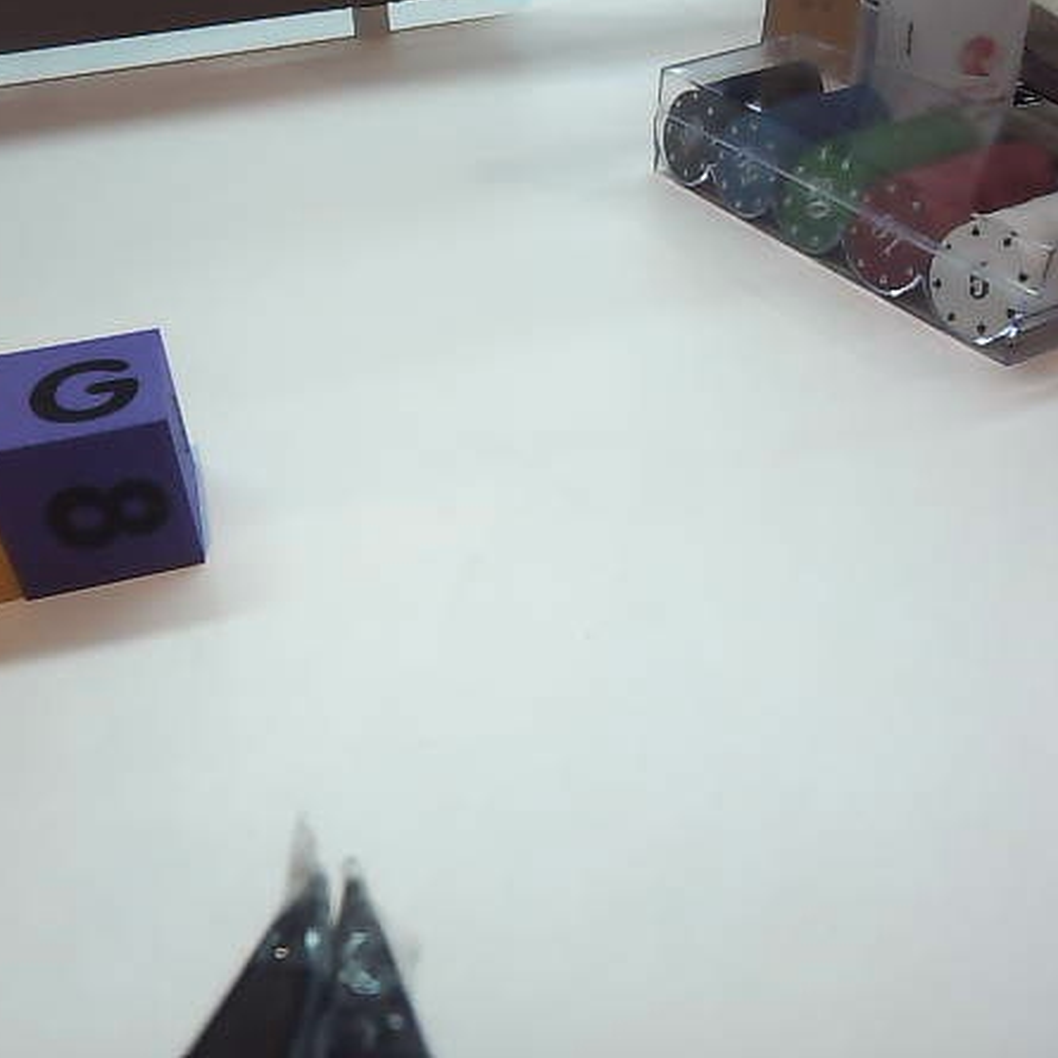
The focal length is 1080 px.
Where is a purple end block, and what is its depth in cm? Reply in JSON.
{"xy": [82, 464], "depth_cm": 28.4}
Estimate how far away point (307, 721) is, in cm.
26.4
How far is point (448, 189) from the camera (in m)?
0.52
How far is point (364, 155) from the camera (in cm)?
55.2
